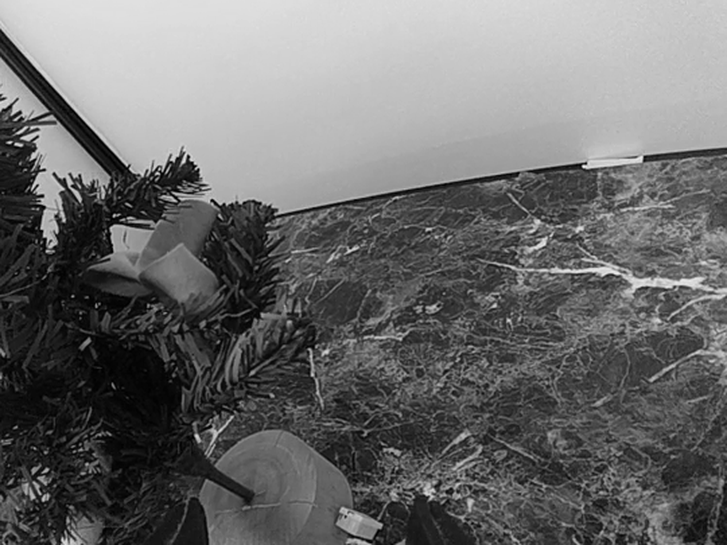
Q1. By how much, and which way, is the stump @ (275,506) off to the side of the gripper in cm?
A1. 2.0 centimetres to the left

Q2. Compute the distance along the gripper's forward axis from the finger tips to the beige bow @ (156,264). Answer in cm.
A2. About 11.9 centimetres

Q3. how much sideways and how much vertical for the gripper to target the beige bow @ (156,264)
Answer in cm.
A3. 6.6 centimetres to the left, then 1.4 centimetres up

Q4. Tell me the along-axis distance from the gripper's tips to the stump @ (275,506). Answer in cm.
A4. About 12.7 centimetres

